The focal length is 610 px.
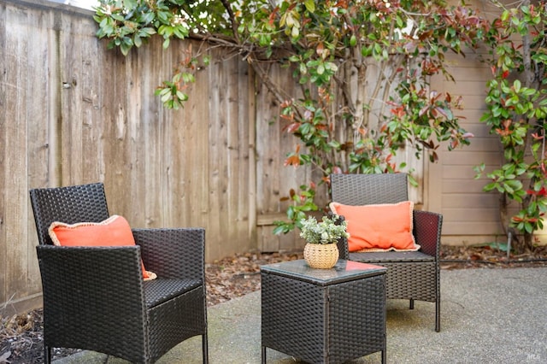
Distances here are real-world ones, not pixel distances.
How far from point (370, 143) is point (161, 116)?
60.3 inches

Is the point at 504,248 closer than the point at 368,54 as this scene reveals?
No

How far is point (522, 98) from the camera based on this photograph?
189 inches

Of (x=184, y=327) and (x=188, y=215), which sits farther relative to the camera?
(x=188, y=215)

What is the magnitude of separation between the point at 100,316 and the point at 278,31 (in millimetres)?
2637

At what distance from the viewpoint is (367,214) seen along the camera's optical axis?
3.55 m

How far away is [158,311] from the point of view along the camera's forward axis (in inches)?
93.6

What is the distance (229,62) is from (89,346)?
304cm

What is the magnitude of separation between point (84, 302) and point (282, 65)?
3.03 meters

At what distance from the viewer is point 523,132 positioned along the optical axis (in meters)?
4.79

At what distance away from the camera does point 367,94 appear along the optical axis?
5.25 metres

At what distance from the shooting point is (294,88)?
5.20 metres

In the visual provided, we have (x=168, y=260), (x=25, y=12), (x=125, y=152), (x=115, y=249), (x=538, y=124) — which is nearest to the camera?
(x=115, y=249)

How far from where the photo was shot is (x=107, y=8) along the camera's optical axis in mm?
3727

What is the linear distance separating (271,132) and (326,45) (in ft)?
3.40

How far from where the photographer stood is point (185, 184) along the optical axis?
4566 millimetres

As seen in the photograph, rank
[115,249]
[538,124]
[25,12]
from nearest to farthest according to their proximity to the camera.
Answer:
1. [115,249]
2. [25,12]
3. [538,124]

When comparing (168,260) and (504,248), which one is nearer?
(168,260)

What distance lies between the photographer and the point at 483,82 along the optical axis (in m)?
5.35

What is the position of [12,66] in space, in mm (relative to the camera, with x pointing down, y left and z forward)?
(-618, 1393, 3254)

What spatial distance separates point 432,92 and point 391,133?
16.1 inches

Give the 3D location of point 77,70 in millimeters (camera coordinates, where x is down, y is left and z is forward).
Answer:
(-672, 1181, 3672)

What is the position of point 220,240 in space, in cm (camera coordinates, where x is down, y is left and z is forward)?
(47, 42, 489)
